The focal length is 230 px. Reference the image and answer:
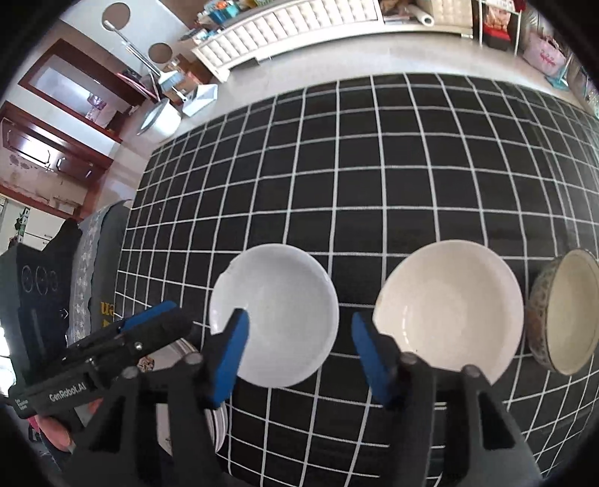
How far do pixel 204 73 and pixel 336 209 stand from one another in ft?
6.049

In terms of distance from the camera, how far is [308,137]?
261mm

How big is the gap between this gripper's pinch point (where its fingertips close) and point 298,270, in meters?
0.054

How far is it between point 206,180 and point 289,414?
12.95 inches

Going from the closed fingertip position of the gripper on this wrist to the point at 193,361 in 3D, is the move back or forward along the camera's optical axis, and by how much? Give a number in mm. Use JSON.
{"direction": "back", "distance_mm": 56}

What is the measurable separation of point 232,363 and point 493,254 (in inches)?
6.49

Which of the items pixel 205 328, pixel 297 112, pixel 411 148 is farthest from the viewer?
pixel 297 112

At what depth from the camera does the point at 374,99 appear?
0.238m

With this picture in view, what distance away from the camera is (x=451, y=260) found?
129mm

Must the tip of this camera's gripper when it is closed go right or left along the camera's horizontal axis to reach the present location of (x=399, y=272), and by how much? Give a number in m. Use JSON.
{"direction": "right", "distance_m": 0.062}

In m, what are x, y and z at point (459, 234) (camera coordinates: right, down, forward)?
(0.146, -0.018, 0.173)

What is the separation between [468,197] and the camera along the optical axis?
0.175 meters

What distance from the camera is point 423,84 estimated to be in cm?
21.5

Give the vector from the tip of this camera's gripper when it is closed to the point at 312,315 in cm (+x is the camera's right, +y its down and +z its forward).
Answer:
(0.9, 1.5, 5.7)

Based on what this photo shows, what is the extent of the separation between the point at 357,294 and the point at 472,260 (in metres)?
0.106

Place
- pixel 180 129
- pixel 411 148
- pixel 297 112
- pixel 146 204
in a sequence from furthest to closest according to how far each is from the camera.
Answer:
pixel 180 129
pixel 146 204
pixel 297 112
pixel 411 148

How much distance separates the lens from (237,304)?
205 millimetres

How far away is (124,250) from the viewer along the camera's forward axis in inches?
15.21

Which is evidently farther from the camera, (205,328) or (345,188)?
(205,328)

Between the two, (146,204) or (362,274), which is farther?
(146,204)

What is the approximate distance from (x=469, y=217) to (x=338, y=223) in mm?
132

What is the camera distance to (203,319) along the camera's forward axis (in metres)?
0.260

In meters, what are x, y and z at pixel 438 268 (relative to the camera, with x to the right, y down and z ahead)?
(0.094, 0.010, 0.136)

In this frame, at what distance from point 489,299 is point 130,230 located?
572 millimetres

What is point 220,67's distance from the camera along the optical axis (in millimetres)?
1097

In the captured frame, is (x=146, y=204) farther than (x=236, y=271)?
Yes

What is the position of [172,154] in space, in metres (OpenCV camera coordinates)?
(-0.264, -0.206, 0.388)
